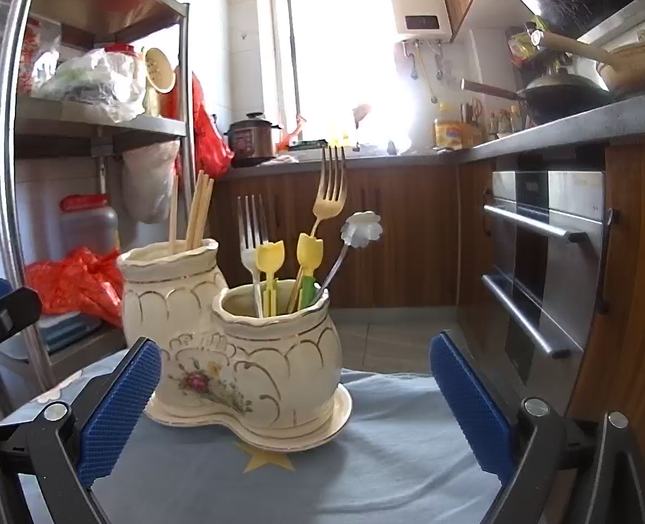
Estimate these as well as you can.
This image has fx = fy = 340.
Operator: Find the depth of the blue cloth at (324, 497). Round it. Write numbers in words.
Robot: Eighteen centimetres.
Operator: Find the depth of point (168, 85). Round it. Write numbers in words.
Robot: One hundred eleven centimetres.
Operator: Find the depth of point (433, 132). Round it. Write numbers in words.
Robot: One hundred eighty centimetres.
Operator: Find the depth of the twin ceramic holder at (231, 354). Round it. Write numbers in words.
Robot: Twenty centimetres.
